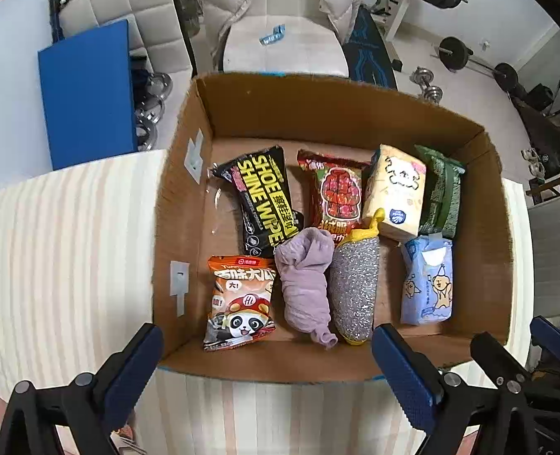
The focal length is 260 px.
Query: Depth check: which is nearer the camera, pixel (206, 382) or pixel (420, 159)? Reply in plain English.
Result: Weighing pixel (206, 382) against pixel (420, 159) for camera distance, the nearer is pixel (206, 382).
Query: Depth to pixel (216, 165), please. [inches] Reply in plain English.
Result: The range from the camera to pixel (216, 165) is 10.6 inches.
Query: What's the distance to pixel (244, 254) from the camera position? [inches] Reply in plain English.
Result: The estimated depth of pixel (244, 254) from the camera is 9.8 inches.
Query: From pixel (216, 165), how far is pixel (206, 382)? [inches] Reply in plain English.
Result: A straight line from pixel (216, 165) to pixel (206, 382) would be 9.0 inches long.
Query: How long would a straight line from pixel (373, 186) to pixel (420, 159) be? [inches] Reply in plain English.
Result: The distance of pixel (373, 186) from pixel (420, 159) is about 3.2 inches.
